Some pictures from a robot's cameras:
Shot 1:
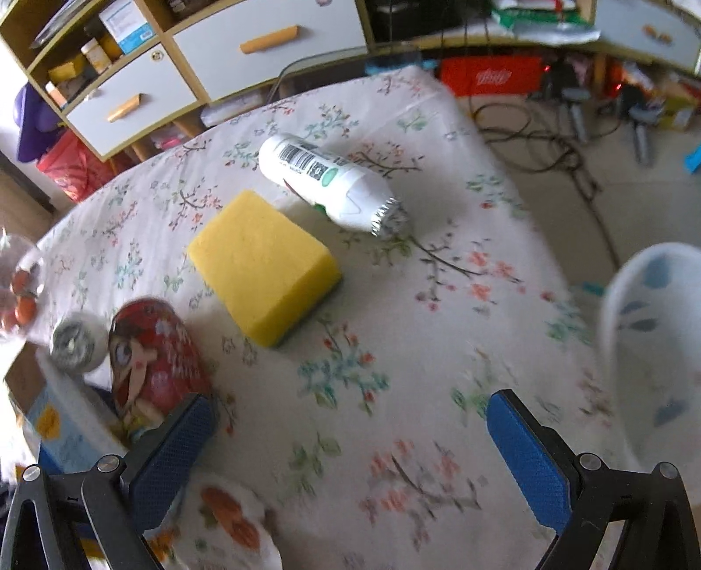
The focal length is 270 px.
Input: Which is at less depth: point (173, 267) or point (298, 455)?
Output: point (298, 455)
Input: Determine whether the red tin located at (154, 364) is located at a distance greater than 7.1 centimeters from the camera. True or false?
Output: true
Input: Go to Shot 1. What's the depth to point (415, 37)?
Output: about 45.3 centimeters
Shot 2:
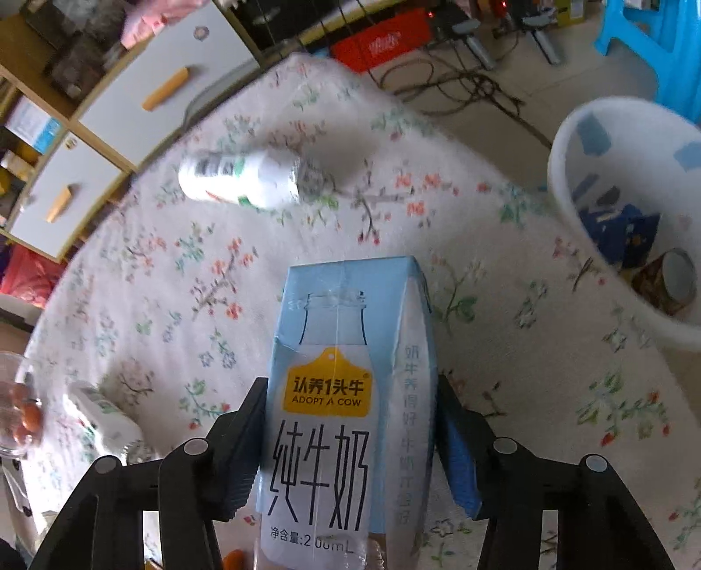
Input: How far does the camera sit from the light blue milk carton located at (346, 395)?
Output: about 8.1 centimeters
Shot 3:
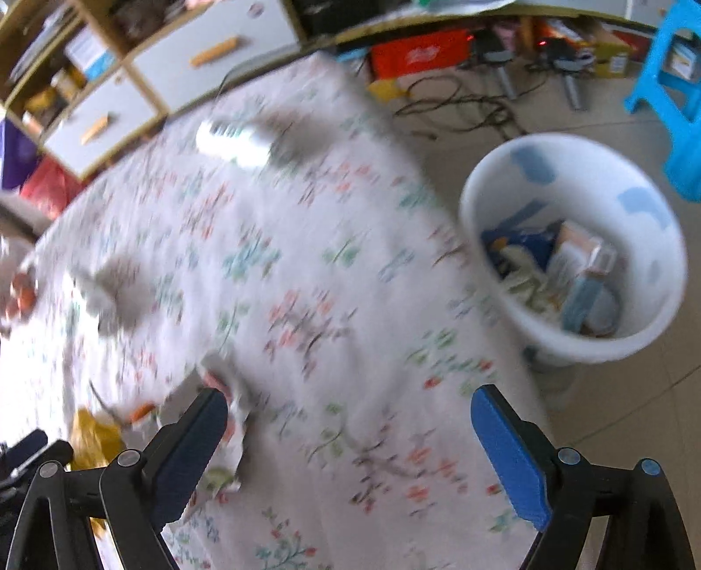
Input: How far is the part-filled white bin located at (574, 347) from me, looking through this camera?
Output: about 13.7 centimeters
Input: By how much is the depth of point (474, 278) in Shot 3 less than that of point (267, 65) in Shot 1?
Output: 34.2 centimeters
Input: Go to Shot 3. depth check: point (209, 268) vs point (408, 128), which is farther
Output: point (408, 128)
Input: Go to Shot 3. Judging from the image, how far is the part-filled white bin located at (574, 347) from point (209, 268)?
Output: about 23.9 centimeters
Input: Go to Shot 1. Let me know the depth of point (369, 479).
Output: about 11.4 centimeters
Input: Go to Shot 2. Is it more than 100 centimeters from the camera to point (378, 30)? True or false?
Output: false
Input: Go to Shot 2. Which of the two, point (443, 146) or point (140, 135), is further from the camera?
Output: point (140, 135)
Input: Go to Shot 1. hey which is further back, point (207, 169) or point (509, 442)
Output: point (207, 169)
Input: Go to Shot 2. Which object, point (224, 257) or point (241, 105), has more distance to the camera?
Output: point (241, 105)
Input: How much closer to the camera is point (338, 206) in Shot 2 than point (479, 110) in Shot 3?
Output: 42.9 centimeters
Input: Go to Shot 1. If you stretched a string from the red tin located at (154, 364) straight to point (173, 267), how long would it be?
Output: about 8.9 centimeters
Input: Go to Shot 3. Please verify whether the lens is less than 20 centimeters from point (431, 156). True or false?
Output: false
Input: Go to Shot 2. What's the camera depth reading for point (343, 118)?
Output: about 17.5 centimeters
